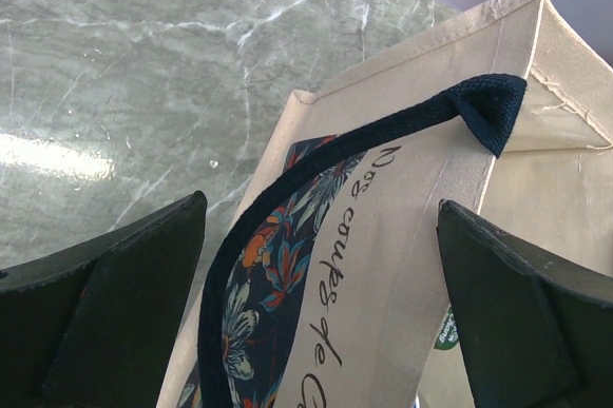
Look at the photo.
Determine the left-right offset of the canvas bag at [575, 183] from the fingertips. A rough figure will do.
Right 17cm
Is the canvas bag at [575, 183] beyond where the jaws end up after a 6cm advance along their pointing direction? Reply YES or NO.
YES
